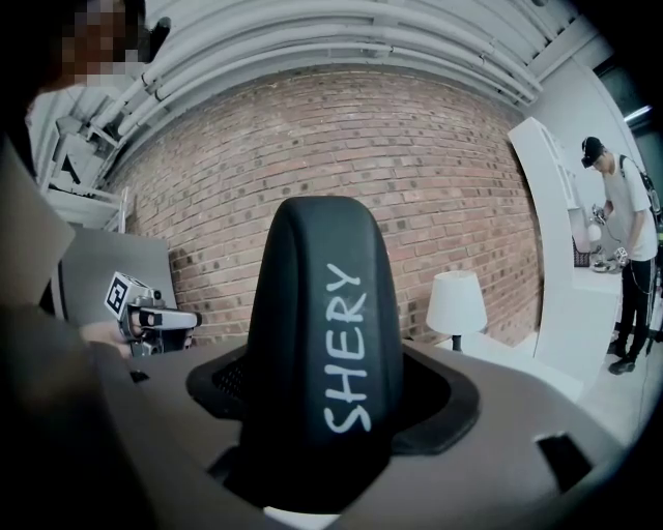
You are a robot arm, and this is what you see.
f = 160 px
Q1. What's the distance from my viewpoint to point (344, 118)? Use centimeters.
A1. ~62.3 cm.

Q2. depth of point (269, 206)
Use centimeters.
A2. ~62.1 cm.

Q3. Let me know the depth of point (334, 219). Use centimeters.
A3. ~7.9 cm.

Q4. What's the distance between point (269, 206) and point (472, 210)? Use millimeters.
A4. ~1008 mm.

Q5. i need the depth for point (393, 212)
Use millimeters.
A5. ~629 mm.

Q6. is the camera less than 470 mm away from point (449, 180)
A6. No.

